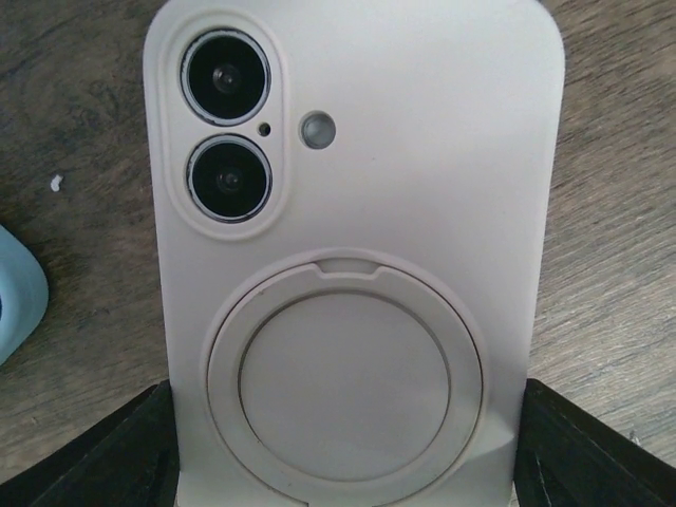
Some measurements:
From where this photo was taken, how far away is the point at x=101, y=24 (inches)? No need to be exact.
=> about 3 inches
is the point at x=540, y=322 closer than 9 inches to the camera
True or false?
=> true
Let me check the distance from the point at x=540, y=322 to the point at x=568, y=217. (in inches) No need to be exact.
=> about 1 inch
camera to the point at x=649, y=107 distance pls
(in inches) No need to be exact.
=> about 3 inches
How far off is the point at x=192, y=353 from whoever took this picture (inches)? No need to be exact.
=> about 3 inches
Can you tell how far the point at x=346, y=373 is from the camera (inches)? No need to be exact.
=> about 3 inches
